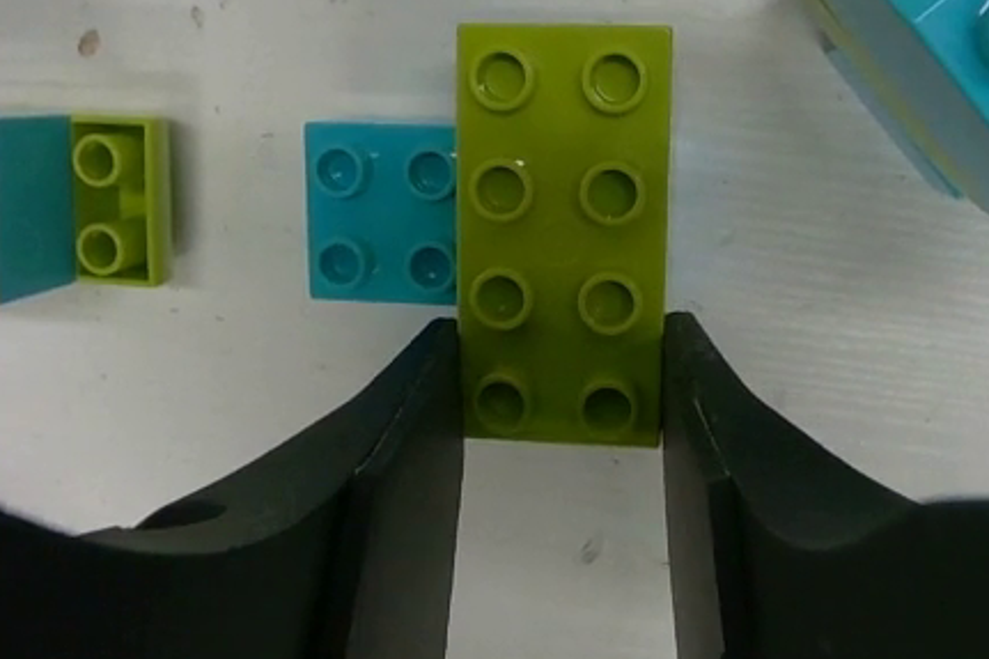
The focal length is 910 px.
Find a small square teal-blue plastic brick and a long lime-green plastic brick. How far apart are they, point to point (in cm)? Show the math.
Small square teal-blue plastic brick: pixel (382, 177), depth ≈ 15.5 cm
Long lime-green plastic brick: pixel (118, 152), depth ≈ 15.8 cm
Gap in the image plane ≈ 4.8 cm
Depth gap = 15.8 - 15.5 = 0.3 cm
Total distance = √(gap in the image plane² + depth gap²) = √(4.8² + 0.3²) = 4.8 cm
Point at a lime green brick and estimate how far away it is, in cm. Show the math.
Pixel: (561, 106)
Edges: (555, 440), (566, 26)
Size in the image = √((566 - 555)² + (440 - 26)²) = 414 px
Physical size ≈ 6.1 cm
Distance = focal length · physical size / size in the image = 910 · 6.1 / 414 = 13.4 cm
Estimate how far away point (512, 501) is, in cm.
18.4
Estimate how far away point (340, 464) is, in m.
0.086
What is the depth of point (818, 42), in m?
0.163
